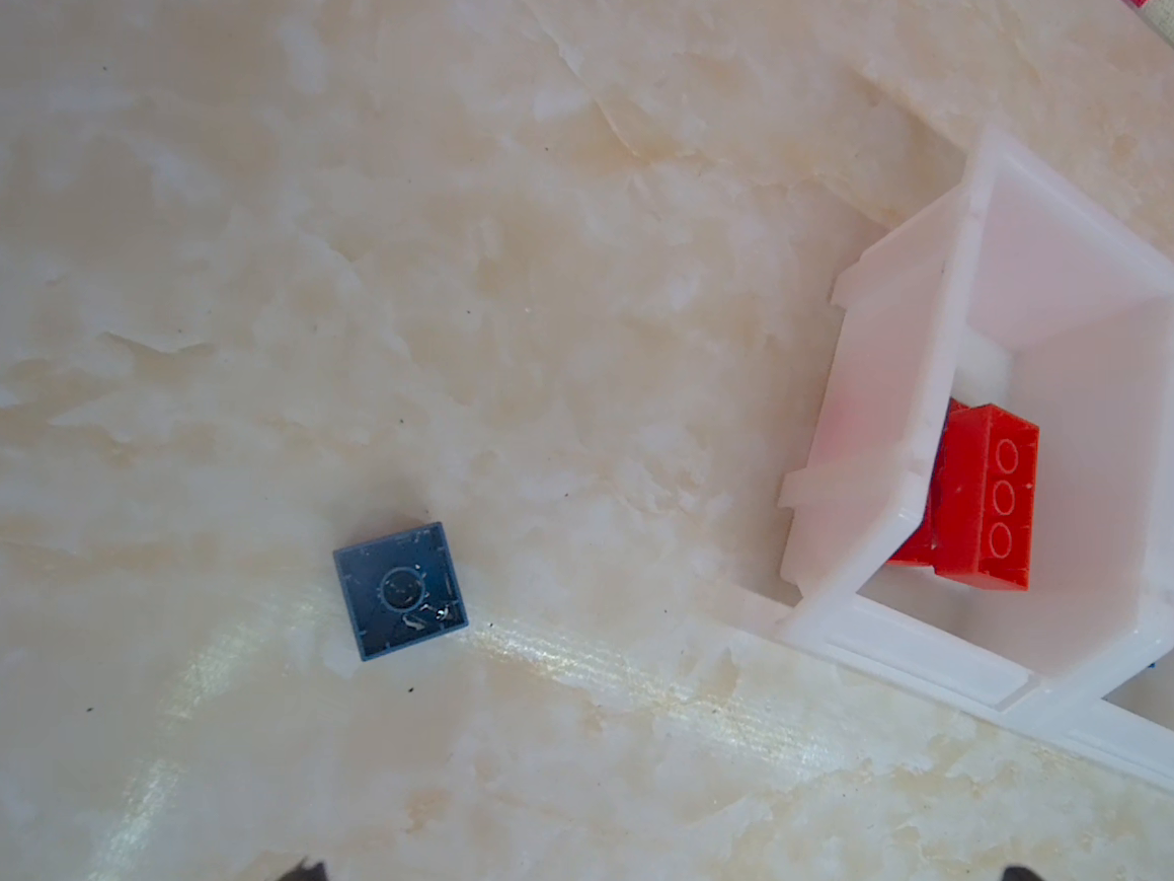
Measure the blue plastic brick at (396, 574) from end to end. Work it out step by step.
True size ≈ 3.2 cm
Edge pixels: (386, 536), (415, 641)
Apparent size = √((415 − 386)² + (641 − 536)²) = 109 px
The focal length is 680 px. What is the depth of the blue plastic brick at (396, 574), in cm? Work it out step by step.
Depth = focal length × true size ÷ apparent size = 680 × 3.2 ÷ 109 = 20.0 cm
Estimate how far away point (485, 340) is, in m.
0.246
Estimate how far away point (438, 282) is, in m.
0.242
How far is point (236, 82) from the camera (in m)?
0.223
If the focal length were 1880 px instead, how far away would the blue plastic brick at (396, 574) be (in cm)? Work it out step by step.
Depth = focal length × true size ÷ apparent size = 1880 × 3.2 ÷ 109 = 55.2 cm
